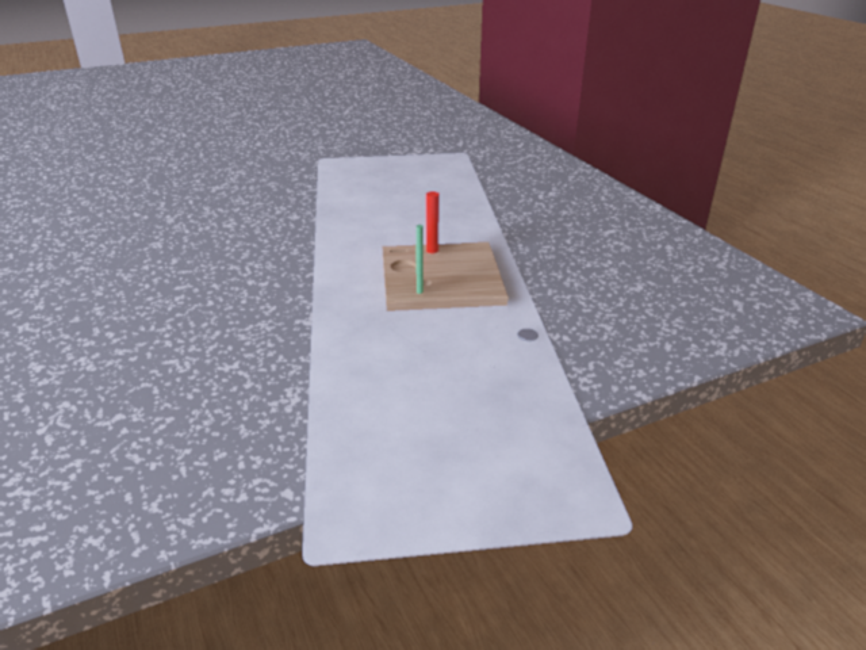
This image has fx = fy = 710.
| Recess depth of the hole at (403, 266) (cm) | 0.5cm |
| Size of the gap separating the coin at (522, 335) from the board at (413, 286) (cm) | 4.2cm |
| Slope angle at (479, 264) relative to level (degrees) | 0° |
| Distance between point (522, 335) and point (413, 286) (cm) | 11.8cm |
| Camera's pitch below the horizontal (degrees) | 34° |
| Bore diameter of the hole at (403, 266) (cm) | 2.6cm |
